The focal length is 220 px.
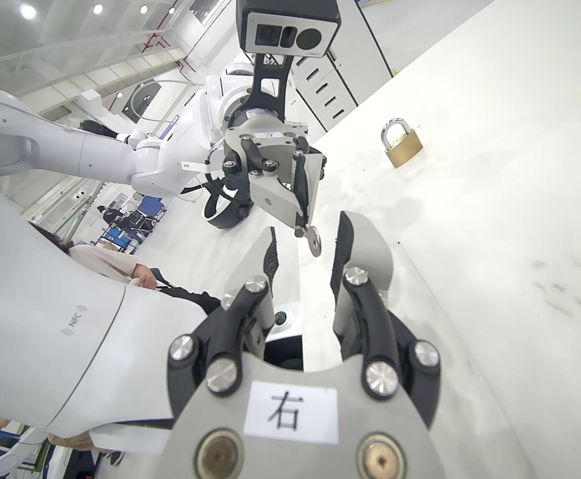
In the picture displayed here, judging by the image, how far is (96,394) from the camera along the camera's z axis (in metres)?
0.23

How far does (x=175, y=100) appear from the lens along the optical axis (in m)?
4.60

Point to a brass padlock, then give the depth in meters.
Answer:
(401, 143), 0.281 meters

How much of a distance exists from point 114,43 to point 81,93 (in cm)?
135.3

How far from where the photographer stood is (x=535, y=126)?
19.6cm

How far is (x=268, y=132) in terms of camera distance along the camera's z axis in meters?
0.19

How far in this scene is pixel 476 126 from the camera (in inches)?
9.61

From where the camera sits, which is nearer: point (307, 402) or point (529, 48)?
point (307, 402)

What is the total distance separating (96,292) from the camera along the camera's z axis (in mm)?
287

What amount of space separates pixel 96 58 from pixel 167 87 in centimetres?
130.3

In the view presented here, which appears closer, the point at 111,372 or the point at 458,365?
the point at 458,365

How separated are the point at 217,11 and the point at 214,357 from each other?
6.40m

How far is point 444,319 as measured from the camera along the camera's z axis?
167mm

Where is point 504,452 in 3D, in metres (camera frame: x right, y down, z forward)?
(0.116, 0.127, 0.107)

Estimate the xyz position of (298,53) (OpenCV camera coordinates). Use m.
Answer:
(0.001, -0.126, 0.154)

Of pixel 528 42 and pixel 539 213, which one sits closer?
pixel 539 213

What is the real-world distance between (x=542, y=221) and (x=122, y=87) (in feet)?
19.96

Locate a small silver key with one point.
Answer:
(313, 241)

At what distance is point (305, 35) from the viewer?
5.49 inches
